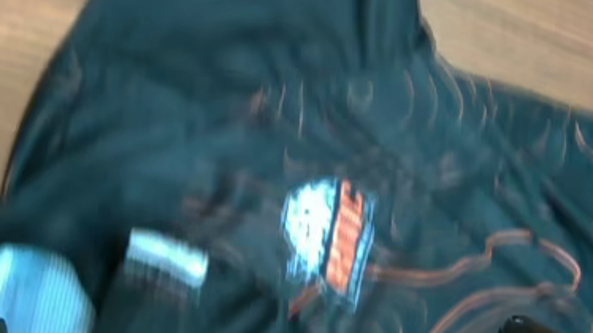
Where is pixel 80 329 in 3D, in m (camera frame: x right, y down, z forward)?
(-0.108, 0.081, 0.250)

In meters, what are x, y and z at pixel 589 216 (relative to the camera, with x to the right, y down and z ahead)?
(0.206, 0.035, 0.382)

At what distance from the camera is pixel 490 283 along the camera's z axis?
0.352 metres

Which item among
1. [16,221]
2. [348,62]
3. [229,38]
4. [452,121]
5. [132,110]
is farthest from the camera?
[452,121]

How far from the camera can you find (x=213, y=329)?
284mm

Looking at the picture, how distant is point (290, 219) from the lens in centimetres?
30.5

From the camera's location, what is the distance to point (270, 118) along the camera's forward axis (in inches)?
11.92

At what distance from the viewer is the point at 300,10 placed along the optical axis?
31.2 centimetres

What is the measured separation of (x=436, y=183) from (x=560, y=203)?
100 millimetres

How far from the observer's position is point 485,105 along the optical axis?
35.6 cm

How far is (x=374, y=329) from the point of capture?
322mm

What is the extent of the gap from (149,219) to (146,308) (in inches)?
1.84

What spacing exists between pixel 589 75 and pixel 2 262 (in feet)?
1.307

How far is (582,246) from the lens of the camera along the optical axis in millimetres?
380

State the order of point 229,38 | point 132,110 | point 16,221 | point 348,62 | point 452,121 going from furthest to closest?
point 452,121
point 348,62
point 229,38
point 132,110
point 16,221

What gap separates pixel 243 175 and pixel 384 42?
4.93 inches

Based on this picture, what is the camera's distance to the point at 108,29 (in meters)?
0.272

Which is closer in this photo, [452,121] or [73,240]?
[73,240]

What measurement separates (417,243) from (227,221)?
0.124m

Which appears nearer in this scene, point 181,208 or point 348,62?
point 181,208

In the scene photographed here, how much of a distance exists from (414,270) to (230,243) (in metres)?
0.120

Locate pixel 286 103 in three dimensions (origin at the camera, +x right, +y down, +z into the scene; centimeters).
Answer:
(-0.7, -3.7, 30.7)

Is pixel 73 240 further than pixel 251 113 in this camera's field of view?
No
